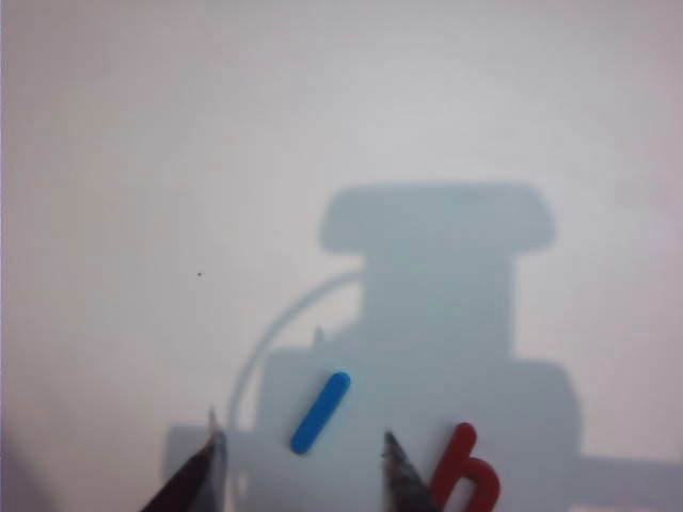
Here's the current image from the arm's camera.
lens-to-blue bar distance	0.175m
